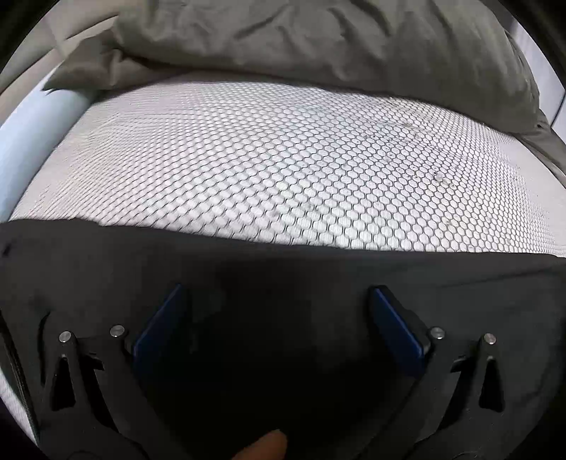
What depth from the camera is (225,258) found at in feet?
0.391

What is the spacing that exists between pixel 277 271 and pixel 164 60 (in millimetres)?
420

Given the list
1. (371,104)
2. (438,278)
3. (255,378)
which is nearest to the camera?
(255,378)

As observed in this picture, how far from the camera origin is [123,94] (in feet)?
1.048

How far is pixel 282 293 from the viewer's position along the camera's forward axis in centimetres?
10.8

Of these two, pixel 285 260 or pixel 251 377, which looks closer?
pixel 251 377

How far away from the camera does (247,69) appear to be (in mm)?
265

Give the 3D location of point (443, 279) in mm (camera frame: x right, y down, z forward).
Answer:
(102, 33, 104)

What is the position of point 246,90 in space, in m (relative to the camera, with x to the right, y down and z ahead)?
(-0.043, -0.182, 0.249)

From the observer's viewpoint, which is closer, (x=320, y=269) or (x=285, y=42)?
(x=320, y=269)

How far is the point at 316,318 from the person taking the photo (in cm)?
9.9

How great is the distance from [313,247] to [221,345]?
73 mm

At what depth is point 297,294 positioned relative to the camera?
10.7cm

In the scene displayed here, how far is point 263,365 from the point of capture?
87 millimetres

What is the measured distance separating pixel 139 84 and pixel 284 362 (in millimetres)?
509

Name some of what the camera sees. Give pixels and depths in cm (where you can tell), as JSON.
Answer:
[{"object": "pale blue bolster", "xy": [28, 134]}, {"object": "white mesh-covered mattress", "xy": [283, 159]}, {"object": "black pants", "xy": [106, 269]}, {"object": "rumpled grey duvet", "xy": [318, 46], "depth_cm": 22.0}]

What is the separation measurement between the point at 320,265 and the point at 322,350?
0.045 metres

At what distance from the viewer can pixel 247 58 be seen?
25.1 cm
